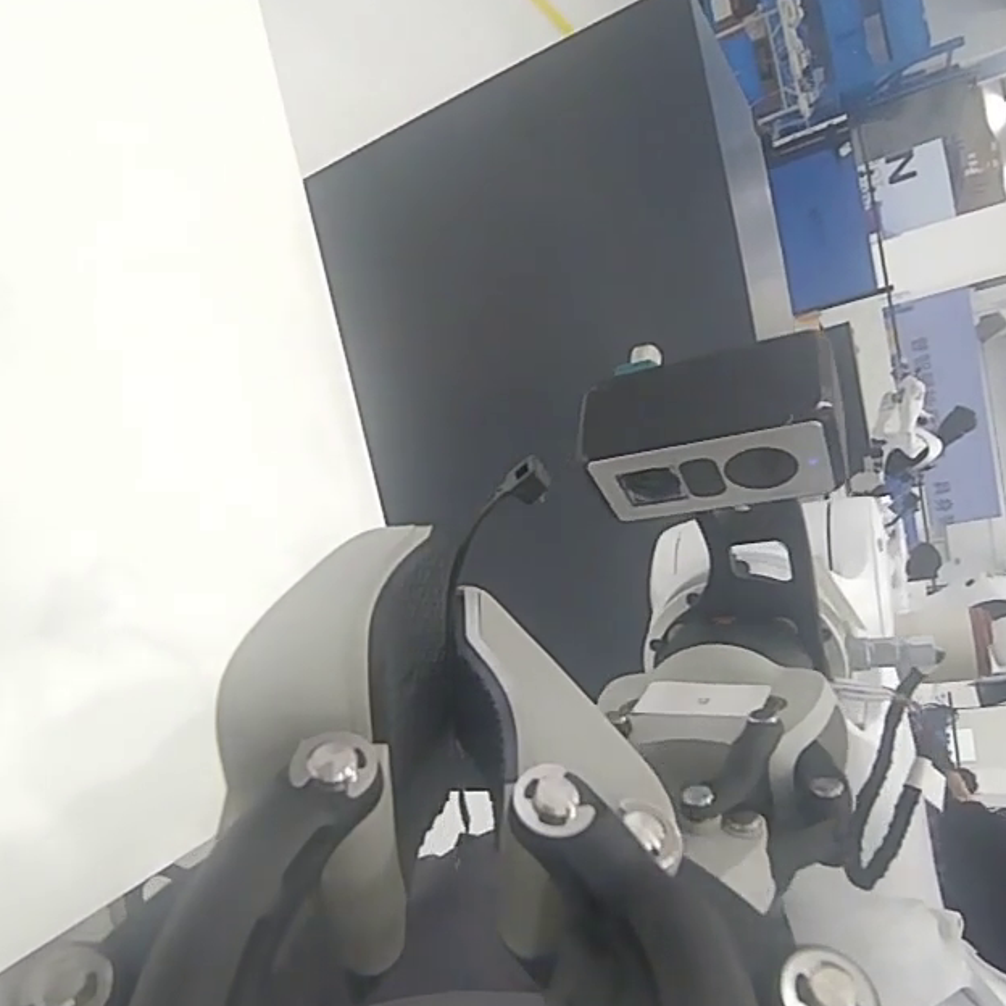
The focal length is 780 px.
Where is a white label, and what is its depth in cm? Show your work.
Location: (673, 694)
Endpoints: (642, 697), (766, 701)
Span in pixels = √((766 - 642)² + (701 - 697)²) = 124 px
Physical span ≈ 3.8 cm
Distance = focal length · physical span / span in pixels = 780 · 3.8 / 124 = 23.9 cm
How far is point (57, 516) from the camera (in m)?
0.361
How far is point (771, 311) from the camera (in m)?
0.789
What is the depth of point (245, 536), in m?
0.462
